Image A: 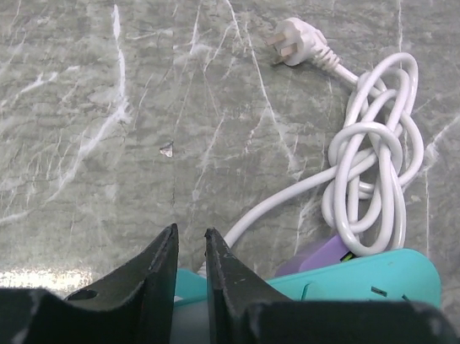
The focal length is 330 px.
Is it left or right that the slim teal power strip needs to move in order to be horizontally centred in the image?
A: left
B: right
A

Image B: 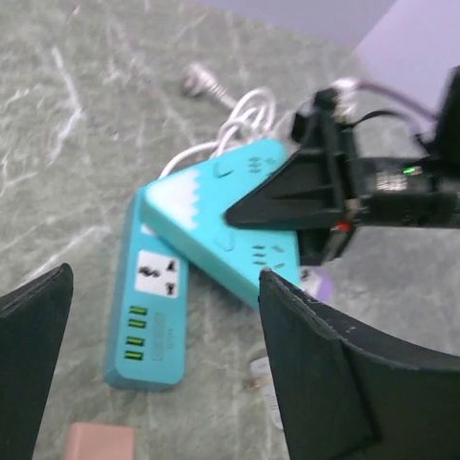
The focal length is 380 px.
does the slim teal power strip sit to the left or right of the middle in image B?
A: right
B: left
B

